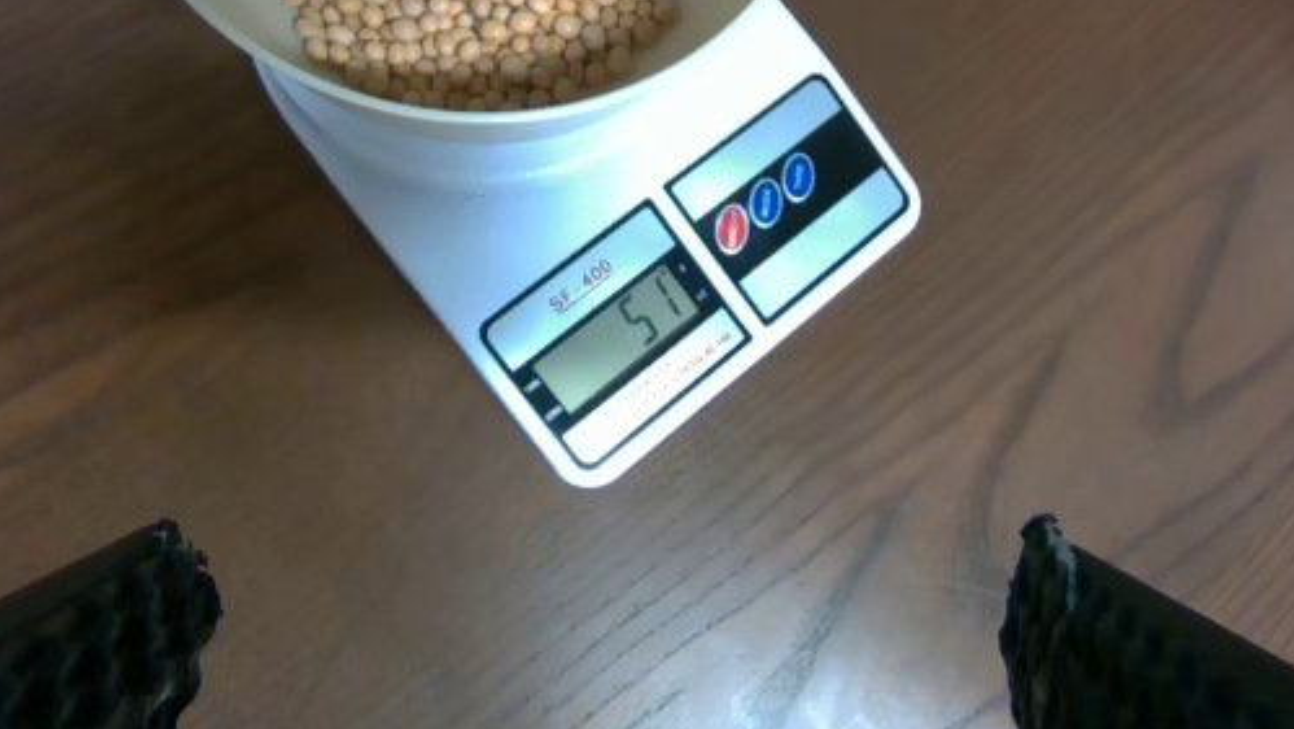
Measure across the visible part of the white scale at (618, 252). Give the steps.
Real span ≈ 15.0 cm
Edge pixels: (415, 289), (781, 8)
Span in the image = sqrt((781 - 415)^2 + (289 - 8)^2) = 461 px
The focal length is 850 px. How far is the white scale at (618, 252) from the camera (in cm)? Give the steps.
Depth = focal length * real span / span in the image = 850 * 15.0 / 461 = 27.7 cm
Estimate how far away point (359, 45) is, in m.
0.233
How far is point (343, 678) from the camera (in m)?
0.248
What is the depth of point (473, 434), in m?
0.265
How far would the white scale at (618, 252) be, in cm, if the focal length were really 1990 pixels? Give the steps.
Depth = focal length * real span / span in the image = 1990 * 15.0 / 461 = 64.8 cm
